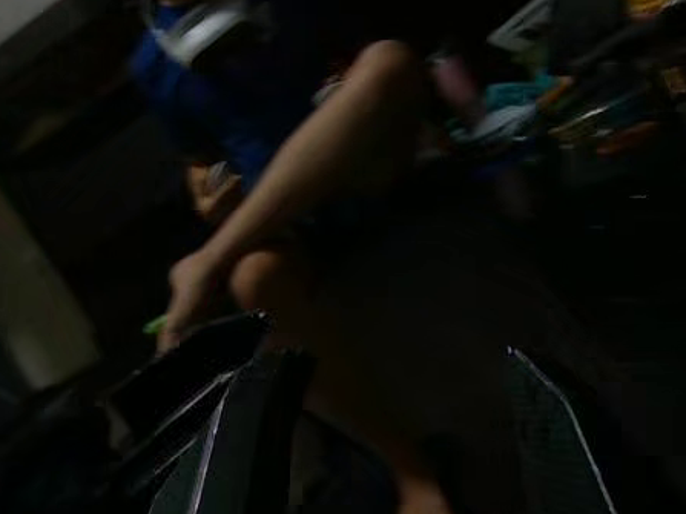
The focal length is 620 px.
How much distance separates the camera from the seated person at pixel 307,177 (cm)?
The depth is 83.5 cm.
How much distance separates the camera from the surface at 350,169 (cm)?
The depth is 86.6 cm.
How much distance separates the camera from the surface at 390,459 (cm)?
The depth is 94.0 cm.
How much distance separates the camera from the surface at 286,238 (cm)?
The depth is 89.0 cm.
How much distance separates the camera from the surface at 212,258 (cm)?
The depth is 84.6 cm.
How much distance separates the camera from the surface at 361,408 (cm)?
The depth is 91.5 cm.
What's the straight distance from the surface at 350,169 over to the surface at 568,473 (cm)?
About 79.9 cm.
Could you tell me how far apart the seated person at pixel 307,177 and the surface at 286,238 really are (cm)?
Somewhere around 10.3 cm.
